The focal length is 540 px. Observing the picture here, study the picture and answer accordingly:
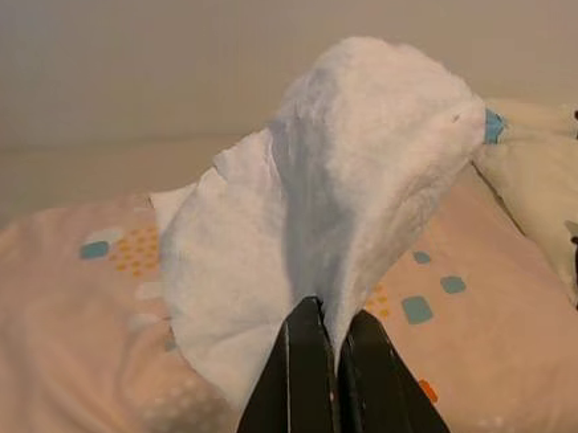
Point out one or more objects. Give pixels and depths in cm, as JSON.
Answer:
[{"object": "white fluffy cloth", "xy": [321, 186], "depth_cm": 11.8}]

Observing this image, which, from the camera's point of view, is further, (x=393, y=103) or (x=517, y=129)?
(x=517, y=129)

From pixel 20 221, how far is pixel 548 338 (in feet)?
1.592

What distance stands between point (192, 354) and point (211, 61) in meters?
0.816

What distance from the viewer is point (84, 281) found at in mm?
432

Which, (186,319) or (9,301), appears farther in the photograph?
(9,301)

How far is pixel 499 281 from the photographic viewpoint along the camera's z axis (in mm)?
473

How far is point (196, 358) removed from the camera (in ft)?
0.404

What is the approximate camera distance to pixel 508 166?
33.28 inches

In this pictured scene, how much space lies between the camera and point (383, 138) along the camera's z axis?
0.374 feet

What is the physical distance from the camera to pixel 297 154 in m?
0.136

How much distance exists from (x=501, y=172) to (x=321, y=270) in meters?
0.801

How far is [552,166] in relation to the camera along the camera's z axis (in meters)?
0.829

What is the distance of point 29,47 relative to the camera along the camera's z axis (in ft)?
2.790

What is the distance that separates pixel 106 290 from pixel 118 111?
0.575 metres

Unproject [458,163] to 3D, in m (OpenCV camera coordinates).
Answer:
(0.036, -0.011, 0.114)

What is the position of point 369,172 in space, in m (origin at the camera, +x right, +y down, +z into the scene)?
(0.016, -0.009, 0.108)

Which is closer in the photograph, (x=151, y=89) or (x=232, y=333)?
(x=232, y=333)
